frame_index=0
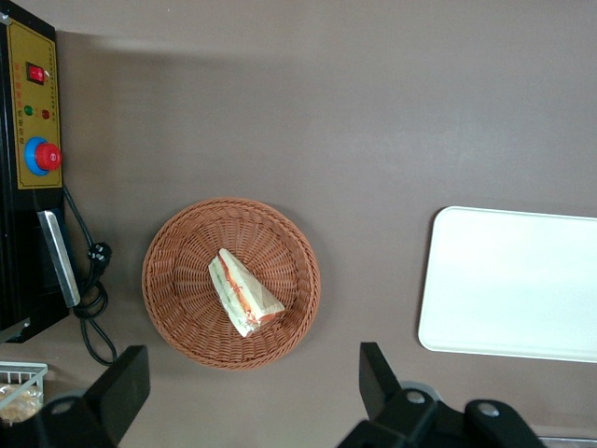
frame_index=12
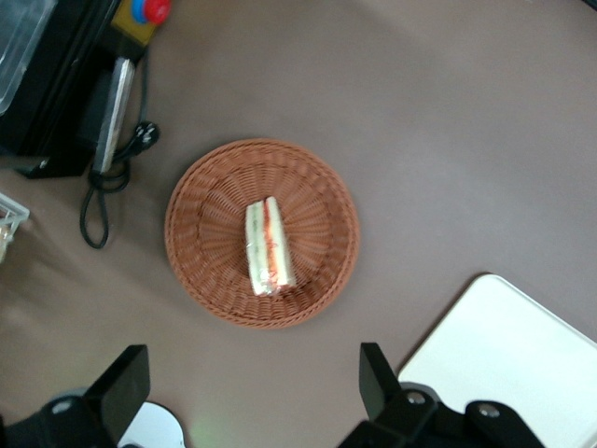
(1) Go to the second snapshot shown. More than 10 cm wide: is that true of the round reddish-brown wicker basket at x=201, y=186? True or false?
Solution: true
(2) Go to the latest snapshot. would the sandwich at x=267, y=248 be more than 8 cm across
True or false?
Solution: false
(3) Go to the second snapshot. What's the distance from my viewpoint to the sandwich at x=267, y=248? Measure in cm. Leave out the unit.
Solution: 51
